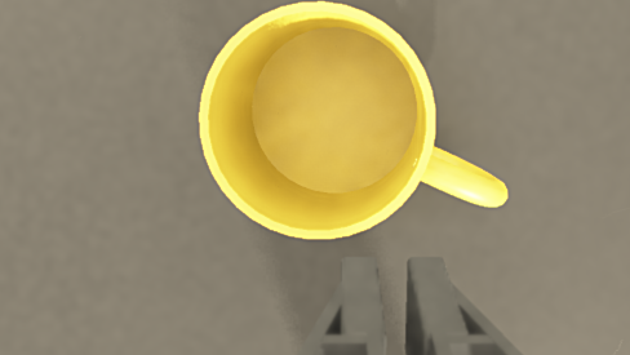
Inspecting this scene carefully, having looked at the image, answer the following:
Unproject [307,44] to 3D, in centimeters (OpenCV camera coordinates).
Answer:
(-0.3, -6.0, 30.9)

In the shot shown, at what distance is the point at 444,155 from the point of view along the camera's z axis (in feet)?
0.953

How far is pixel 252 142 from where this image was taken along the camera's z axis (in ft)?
1.000

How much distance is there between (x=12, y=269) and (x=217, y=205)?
10.8cm

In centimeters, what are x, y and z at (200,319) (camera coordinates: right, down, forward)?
(-5.5, 6.9, 33.8)

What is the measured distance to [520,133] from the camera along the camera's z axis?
12.15 inches

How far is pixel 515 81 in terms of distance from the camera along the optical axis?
30.5 cm

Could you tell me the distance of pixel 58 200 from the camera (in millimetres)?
336

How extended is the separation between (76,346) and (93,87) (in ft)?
0.422

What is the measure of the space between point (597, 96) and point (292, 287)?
165mm

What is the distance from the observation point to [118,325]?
343mm

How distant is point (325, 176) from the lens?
31.7cm

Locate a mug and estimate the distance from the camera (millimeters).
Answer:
[325, 124], 313 millimeters

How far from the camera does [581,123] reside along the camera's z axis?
305mm
